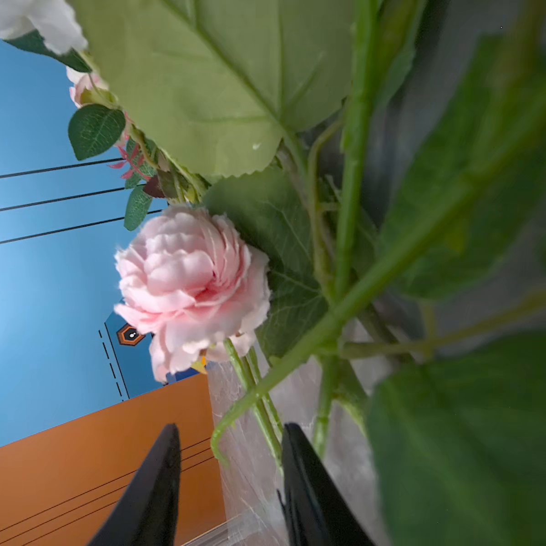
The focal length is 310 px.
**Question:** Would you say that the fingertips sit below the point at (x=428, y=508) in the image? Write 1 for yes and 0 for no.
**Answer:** 0.

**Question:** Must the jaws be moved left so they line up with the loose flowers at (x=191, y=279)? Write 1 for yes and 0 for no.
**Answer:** 1

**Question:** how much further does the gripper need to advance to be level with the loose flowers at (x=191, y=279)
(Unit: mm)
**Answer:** About 34 mm.

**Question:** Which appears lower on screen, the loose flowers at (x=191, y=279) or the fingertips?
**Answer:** The fingertips.

